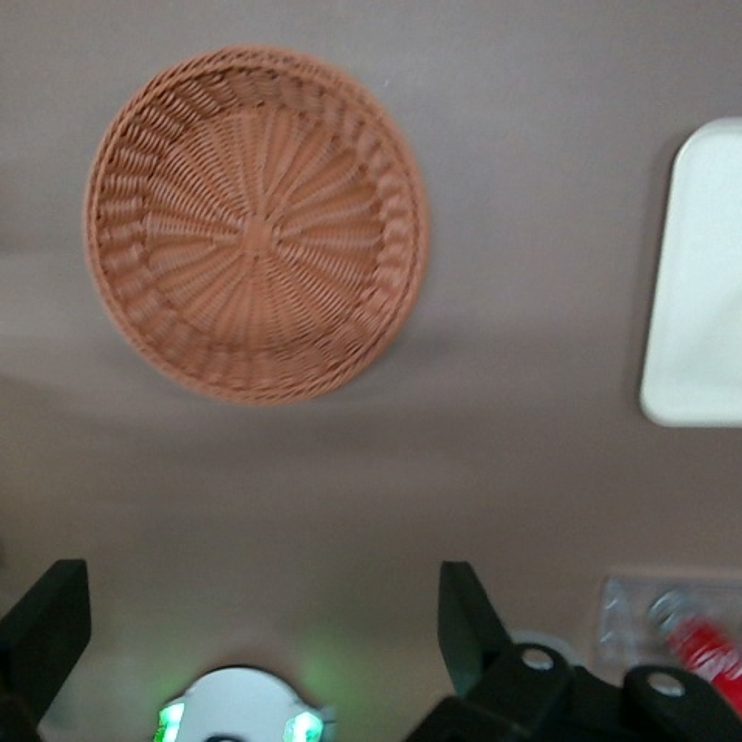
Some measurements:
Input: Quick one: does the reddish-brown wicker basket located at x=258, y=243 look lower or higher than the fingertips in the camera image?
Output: higher
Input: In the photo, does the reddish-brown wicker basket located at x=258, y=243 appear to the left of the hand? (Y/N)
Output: Y
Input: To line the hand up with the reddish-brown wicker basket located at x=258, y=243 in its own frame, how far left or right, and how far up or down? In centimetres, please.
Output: left by 3.5, up by 11.0
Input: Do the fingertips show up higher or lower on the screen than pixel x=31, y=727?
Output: higher
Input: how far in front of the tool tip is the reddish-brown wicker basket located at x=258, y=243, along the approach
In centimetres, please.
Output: 40.8
